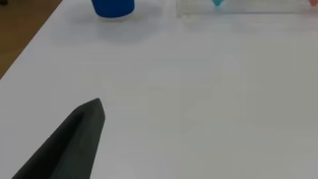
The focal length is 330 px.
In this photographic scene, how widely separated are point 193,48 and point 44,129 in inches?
8.15

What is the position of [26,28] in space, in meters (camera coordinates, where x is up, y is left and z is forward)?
(0.360, 0.793, 2.183)

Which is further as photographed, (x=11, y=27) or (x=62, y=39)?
(x=11, y=27)

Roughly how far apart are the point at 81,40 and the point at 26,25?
6.270ft

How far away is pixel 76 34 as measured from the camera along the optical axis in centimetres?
48.9

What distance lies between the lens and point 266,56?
406 millimetres

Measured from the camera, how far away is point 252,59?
0.41 m

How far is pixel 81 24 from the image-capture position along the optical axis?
0.51 metres

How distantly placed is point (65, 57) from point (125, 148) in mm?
187

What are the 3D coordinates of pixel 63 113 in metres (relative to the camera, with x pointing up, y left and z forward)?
(-0.026, 0.097, 0.356)

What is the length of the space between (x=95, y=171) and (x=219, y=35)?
10.24 inches

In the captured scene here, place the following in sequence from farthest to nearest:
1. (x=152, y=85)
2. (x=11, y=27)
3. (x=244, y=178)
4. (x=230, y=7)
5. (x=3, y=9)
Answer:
(x=3, y=9)
(x=11, y=27)
(x=230, y=7)
(x=152, y=85)
(x=244, y=178)

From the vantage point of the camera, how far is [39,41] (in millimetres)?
483

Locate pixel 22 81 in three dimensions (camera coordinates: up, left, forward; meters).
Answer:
(0.007, 0.155, 0.407)

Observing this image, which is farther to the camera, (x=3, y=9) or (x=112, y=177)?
(x=3, y=9)

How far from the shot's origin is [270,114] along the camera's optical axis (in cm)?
32.3

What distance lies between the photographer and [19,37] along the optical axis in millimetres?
2102

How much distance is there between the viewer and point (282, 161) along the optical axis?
0.899 feet

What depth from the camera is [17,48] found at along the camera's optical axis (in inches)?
78.74

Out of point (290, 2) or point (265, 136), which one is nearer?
point (265, 136)

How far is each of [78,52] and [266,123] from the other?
262 millimetres

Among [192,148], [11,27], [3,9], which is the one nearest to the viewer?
[192,148]

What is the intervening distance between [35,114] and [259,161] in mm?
232
